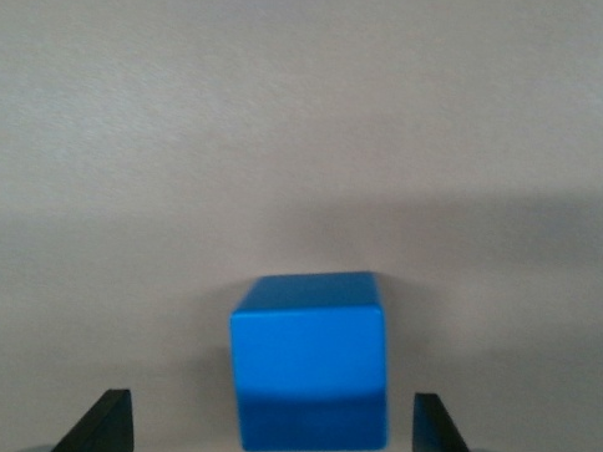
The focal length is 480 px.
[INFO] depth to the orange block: no orange block in this image
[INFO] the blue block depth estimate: 15.0 centimeters
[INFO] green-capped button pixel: not in frame
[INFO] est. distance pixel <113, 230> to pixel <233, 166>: 5.8 centimeters
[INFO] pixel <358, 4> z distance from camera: 18.1 centimeters
